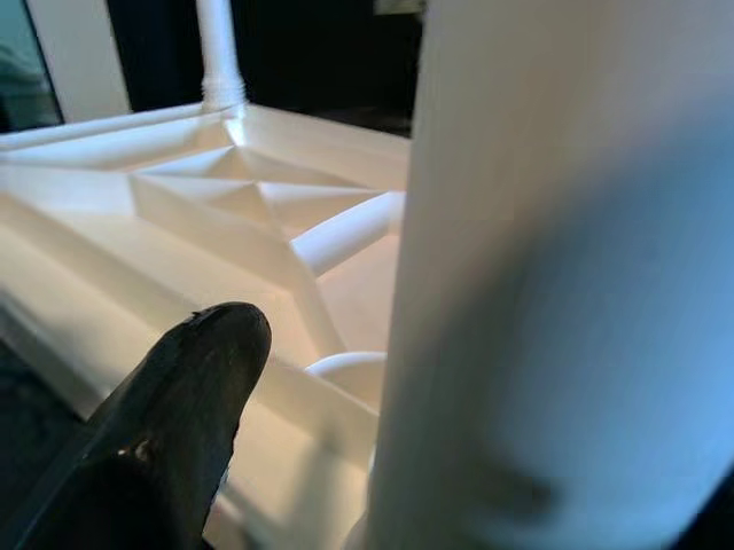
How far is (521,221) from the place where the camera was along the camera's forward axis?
2.29 inches

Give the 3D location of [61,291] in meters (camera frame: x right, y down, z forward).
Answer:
(-0.148, 0.011, 0.225)

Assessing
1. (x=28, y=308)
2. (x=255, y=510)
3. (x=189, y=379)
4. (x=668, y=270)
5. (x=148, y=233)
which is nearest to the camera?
(x=668, y=270)

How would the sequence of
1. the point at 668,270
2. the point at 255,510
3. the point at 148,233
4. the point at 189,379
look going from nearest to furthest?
the point at 668,270
the point at 189,379
the point at 255,510
the point at 148,233

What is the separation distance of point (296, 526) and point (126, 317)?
0.135 m

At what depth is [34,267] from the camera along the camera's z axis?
0.244 meters

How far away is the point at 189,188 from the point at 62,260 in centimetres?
8.9

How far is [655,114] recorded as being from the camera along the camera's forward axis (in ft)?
0.158

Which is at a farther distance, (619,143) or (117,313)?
(117,313)

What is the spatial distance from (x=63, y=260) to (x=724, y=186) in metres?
0.281

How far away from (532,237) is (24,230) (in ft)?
1.005

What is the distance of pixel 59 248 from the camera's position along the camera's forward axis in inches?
9.88

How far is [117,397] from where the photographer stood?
0.065 m

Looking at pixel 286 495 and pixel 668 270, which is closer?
pixel 668 270

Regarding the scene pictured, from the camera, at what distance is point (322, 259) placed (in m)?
0.256

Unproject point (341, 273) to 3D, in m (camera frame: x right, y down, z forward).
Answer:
(-0.013, 0.002, 0.255)

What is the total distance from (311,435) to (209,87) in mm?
466

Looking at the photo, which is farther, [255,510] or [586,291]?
[255,510]

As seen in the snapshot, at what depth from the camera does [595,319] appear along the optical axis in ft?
0.165

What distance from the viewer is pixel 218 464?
7.1 centimetres

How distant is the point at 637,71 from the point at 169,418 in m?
0.070

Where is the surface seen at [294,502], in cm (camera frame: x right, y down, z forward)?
(-1.9, 6.4, 12.6)

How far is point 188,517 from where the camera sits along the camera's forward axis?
6.3 centimetres
